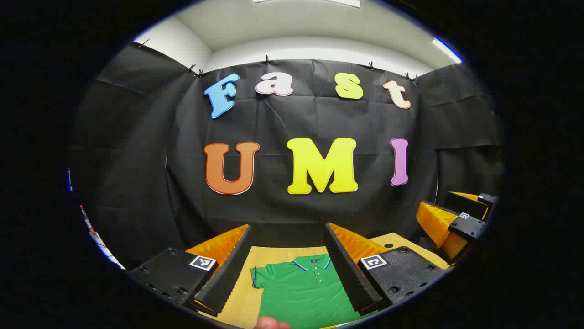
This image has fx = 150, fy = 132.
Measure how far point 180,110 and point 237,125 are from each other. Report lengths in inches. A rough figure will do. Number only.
18
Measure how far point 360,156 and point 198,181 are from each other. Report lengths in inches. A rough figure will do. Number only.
33
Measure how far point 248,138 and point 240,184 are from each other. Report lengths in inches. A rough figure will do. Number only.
10
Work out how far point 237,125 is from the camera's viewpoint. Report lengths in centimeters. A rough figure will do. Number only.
69
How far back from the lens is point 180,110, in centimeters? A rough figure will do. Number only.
67
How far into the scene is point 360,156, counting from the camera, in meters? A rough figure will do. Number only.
0.66
